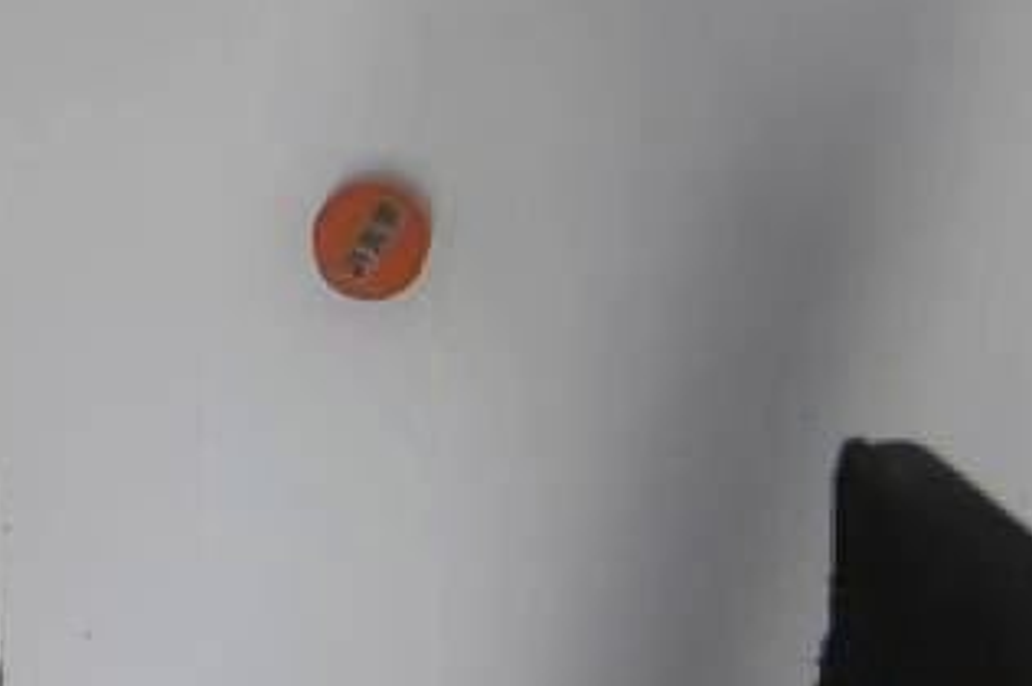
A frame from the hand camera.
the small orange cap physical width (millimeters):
28
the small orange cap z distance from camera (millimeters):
383
